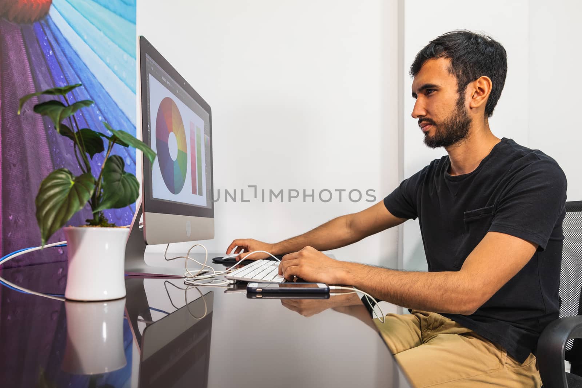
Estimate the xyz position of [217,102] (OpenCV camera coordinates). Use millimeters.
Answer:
(-398, -496, 2191)

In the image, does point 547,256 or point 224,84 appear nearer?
point 547,256

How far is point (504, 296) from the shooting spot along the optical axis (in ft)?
3.65

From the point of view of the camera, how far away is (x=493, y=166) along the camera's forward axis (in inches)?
49.5

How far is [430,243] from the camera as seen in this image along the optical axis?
1.43 metres

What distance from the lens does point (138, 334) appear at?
0.52 m

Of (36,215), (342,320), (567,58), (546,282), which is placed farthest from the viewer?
(567,58)

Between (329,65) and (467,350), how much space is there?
1566 mm

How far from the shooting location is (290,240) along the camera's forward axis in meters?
1.65

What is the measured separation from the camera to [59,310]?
0.64 m

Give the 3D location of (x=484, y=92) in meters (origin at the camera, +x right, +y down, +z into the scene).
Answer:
(0.68, -0.36, 1.43)

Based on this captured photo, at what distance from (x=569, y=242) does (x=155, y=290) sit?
120 centimetres

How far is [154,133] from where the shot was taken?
996 millimetres

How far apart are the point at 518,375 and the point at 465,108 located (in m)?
0.86

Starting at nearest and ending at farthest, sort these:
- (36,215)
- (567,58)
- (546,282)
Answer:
(36,215)
(546,282)
(567,58)

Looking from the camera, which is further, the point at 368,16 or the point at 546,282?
the point at 368,16

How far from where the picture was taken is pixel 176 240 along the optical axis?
1.10m

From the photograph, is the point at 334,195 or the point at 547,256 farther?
the point at 334,195

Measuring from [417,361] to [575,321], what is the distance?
1.16 feet

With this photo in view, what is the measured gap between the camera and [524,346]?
1.05m

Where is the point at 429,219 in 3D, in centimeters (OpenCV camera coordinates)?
(49, 9, 145)

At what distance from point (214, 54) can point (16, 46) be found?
1101 millimetres

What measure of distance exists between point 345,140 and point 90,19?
128cm
